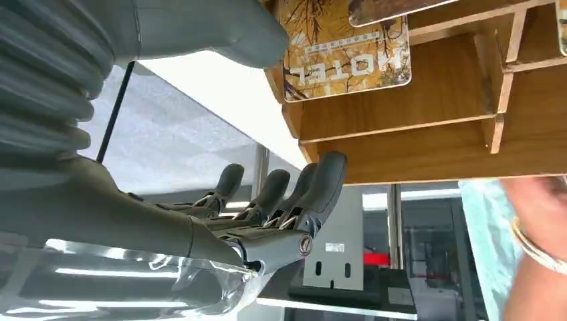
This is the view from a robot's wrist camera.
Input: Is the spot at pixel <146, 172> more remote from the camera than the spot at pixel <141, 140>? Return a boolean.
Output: True
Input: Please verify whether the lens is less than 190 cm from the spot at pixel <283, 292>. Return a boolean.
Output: True
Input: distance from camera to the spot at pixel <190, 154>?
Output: 262 cm
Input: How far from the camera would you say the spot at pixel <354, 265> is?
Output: 99 cm
